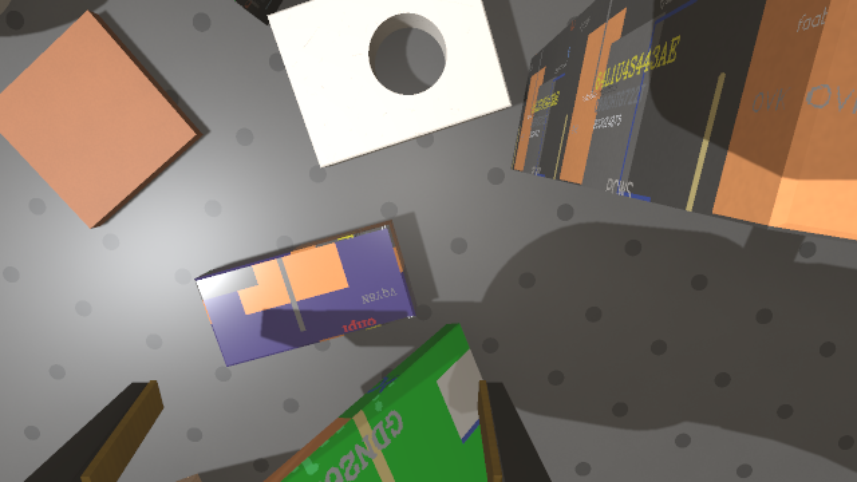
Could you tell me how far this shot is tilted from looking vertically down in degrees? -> 10
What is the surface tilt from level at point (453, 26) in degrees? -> 0
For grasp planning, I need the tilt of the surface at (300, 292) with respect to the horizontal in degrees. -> 0
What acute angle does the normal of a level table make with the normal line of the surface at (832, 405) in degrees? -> 0
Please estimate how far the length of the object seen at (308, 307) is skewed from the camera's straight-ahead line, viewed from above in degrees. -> 73
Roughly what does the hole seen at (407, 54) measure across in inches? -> 1
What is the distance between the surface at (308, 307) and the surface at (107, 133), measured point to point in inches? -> 3
